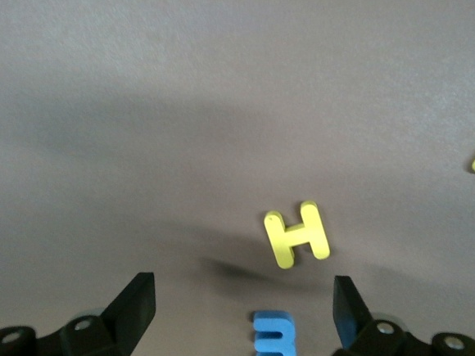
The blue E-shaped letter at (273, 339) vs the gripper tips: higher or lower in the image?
Lower
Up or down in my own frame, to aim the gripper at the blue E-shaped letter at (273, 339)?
Down
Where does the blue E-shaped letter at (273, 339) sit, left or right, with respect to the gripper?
Right
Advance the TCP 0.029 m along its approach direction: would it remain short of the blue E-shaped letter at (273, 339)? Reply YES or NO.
NO
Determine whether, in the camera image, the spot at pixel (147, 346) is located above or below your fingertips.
Below
